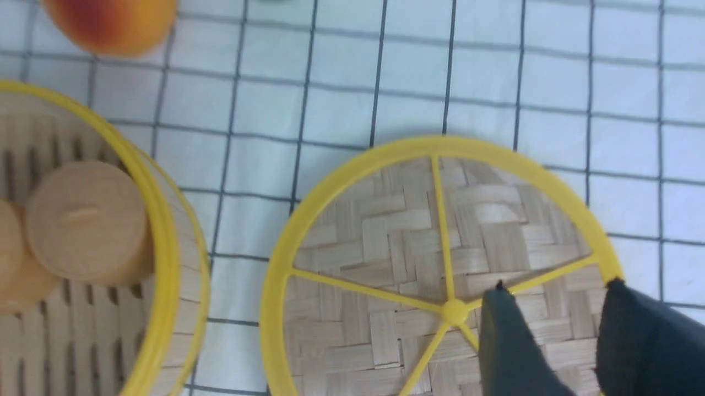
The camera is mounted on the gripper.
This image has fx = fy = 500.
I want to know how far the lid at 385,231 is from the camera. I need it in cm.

Approx. 30.8 cm.

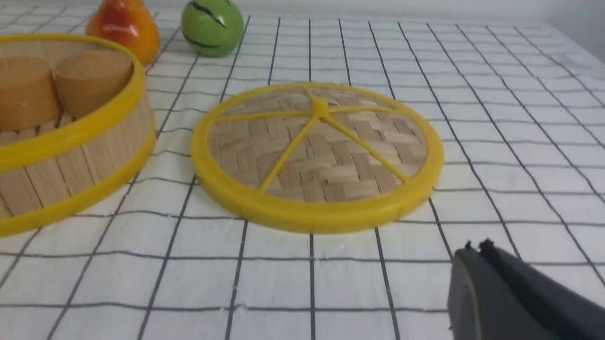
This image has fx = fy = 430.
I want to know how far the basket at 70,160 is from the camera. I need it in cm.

Approx. 30.0 cm.

